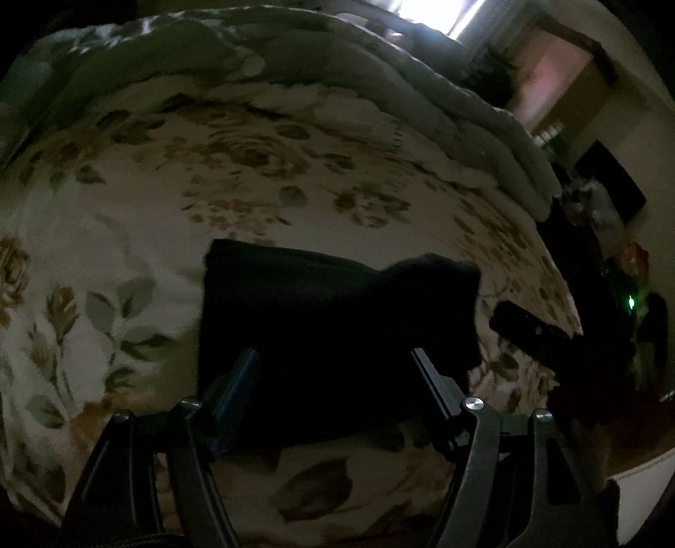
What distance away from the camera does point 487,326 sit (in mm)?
358

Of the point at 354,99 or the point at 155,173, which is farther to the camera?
the point at 354,99

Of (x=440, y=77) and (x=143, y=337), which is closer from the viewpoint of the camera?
(x=143, y=337)

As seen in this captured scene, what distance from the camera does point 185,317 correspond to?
21.0 cm

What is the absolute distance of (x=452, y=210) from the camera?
1.739 ft

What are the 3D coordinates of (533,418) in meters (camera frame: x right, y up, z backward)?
(0.073, -0.049, -0.063)

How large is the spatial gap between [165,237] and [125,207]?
0.272 ft

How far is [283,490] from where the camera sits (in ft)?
0.523

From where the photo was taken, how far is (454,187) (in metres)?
0.623

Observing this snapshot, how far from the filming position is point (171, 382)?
0.568 feet

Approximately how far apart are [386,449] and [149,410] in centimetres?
21.2

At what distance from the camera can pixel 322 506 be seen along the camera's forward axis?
16.6 cm

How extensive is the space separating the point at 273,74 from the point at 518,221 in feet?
2.592

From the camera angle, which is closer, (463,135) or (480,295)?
(480,295)

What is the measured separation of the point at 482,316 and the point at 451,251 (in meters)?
0.130

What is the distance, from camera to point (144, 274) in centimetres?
21.2

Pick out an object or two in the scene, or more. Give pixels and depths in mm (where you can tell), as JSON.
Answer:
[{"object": "pants", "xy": [333, 320]}, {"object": "floral bedspread", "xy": [125, 237], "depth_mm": 222}]

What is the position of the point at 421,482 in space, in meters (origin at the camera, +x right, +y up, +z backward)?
(0.096, -0.214, -0.207)
